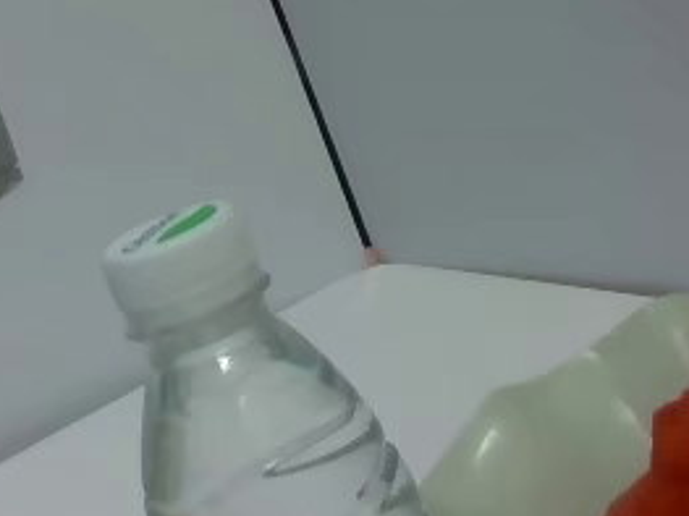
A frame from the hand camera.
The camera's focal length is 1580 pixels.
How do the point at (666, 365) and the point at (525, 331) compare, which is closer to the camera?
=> point at (666, 365)
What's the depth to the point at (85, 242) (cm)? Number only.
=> 84.7
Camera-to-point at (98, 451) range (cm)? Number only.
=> 78.5
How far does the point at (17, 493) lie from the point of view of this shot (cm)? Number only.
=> 76.8
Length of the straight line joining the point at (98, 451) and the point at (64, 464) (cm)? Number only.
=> 1.8
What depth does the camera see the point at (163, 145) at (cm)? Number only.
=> 85.9
